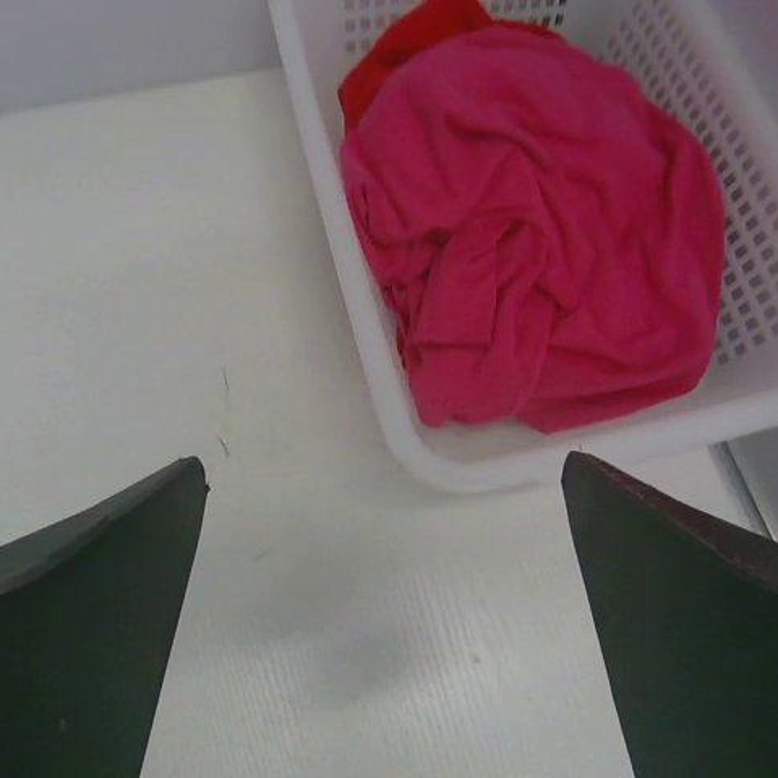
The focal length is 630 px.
Input: Pulling the magenta cloth seen at [538, 214] to centre it in the picture: is the leading edge its left or right side?
Output: left
Input: Would turning the camera left swing it away from or toward the magenta cloth seen at [538, 214]?
Output: away from
